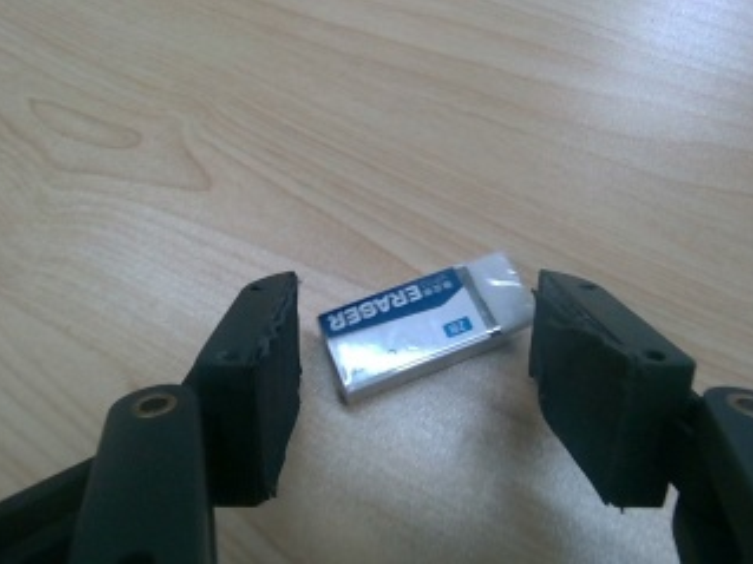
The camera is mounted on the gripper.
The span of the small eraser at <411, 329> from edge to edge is 0.02 m.
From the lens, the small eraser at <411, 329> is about 0.10 m away.
